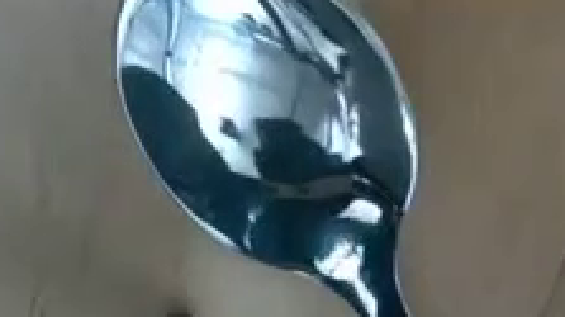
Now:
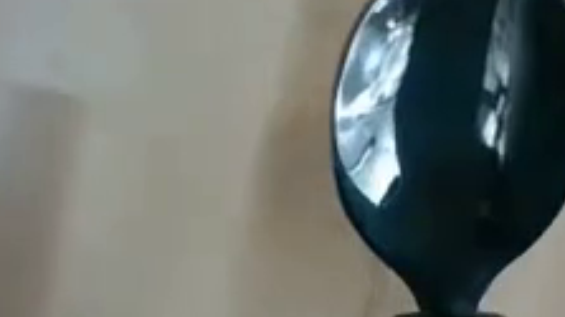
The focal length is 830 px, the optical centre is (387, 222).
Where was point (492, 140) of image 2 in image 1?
moved
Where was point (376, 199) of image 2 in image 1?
moved
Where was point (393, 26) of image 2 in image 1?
moved
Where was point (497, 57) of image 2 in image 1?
moved
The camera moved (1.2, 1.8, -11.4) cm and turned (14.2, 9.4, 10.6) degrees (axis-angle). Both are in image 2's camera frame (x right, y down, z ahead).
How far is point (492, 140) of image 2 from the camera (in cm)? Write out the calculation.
Match in image 1: it moved, so can't triangulate
Depth ~ 10.2 cm
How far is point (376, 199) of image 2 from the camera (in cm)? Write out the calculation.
Match in image 1: it moved, so can't triangulate
Depth ~ 10.1 cm
